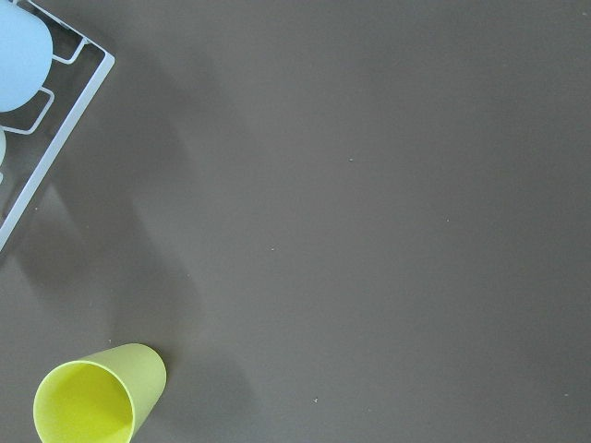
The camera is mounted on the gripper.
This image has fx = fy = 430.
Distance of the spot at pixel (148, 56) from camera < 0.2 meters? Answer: no
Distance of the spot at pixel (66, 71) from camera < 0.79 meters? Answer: yes
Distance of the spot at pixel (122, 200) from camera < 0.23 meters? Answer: no
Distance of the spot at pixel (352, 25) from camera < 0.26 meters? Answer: no
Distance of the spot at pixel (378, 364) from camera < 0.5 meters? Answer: yes
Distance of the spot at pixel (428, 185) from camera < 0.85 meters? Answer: yes
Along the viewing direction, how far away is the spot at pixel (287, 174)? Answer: The spot at pixel (287, 174) lies at roughly 0.363 meters from the camera.
